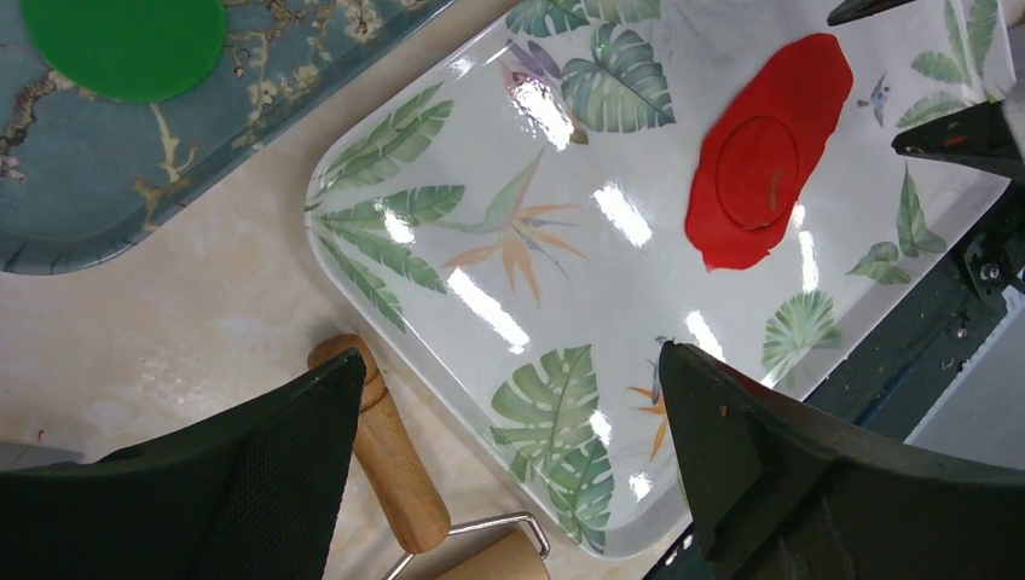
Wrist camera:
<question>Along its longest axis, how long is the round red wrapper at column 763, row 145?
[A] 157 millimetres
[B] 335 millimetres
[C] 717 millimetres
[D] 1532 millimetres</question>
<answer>[A] 157 millimetres</answer>
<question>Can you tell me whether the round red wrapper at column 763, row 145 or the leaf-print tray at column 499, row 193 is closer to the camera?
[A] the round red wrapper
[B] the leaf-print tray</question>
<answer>[B] the leaf-print tray</answer>
